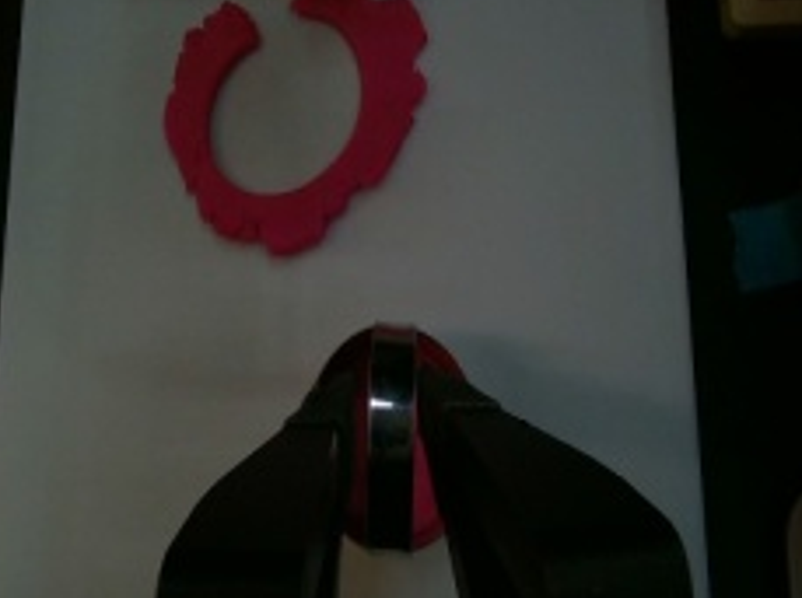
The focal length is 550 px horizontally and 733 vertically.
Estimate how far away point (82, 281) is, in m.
0.218
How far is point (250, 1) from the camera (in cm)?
22.9
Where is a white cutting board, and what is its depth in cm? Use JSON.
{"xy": [527, 218], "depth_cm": 20.9}
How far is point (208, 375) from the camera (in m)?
0.210
